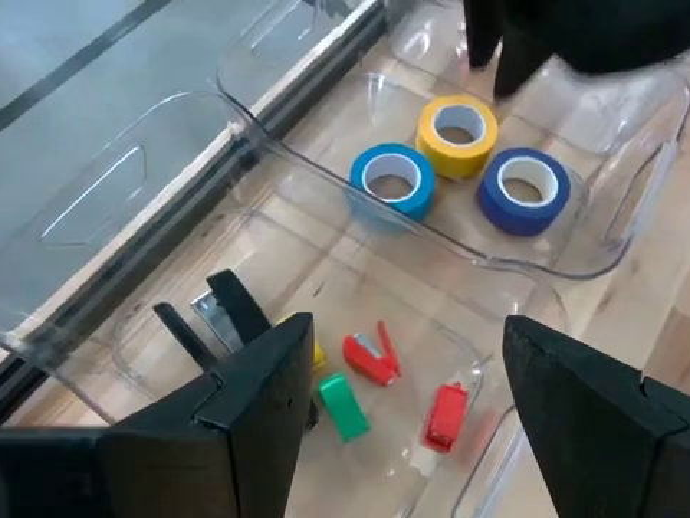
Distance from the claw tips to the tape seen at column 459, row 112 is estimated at 0.307 m.
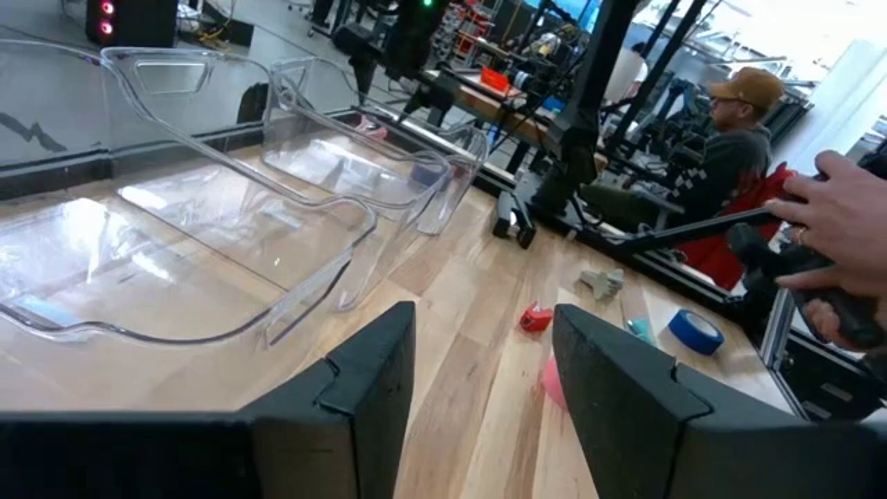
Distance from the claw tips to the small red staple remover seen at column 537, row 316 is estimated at 0.352 m.
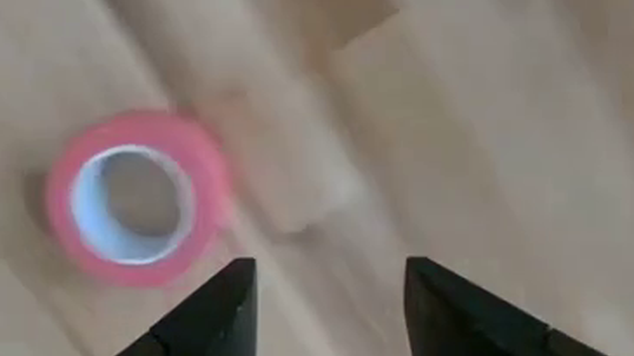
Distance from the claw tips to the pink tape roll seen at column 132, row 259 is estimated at 0.114 m.
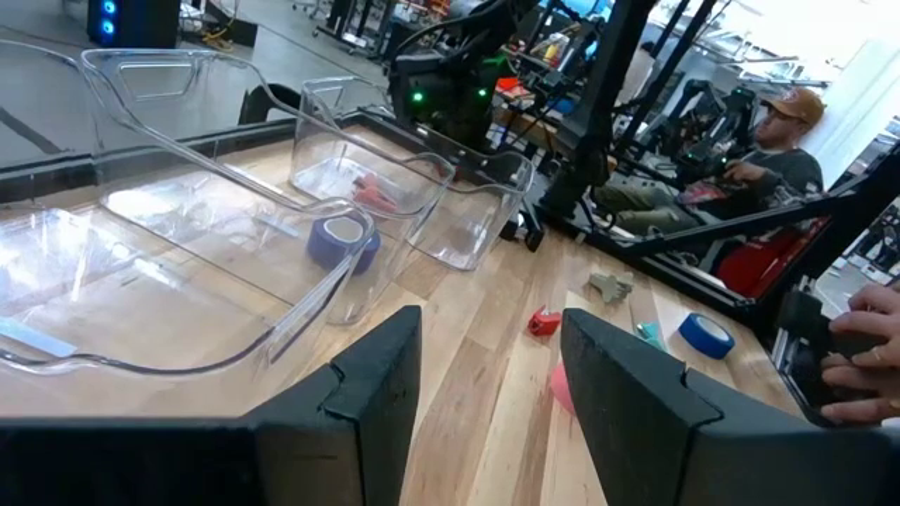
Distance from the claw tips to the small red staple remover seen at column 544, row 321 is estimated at 0.352 m.
